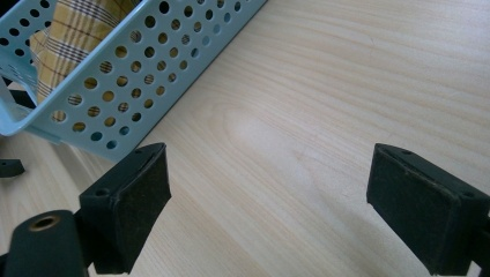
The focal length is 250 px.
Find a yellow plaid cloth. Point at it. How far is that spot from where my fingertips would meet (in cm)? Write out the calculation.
Where the fingertips would meet: at (264, 157), depth ≈ 11.2 cm
Yellow plaid cloth: at (86, 19), depth ≈ 16.2 cm
Ahead = object depth - fingertip depth = 16.2 - 11.2 = 5.0 cm
Right of the fingertips ≈ -11.2 cm
Down from the fingertips ≈ -8.7 cm
Distance = √(ahead² + right² + down²) = √(5.0² + (-11.2)² + (-8.7)²) = 15.0 cm
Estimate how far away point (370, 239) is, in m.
0.135
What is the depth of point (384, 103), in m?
0.165
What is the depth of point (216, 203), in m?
0.175
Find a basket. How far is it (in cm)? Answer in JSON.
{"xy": [197, 25], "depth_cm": 21.1}
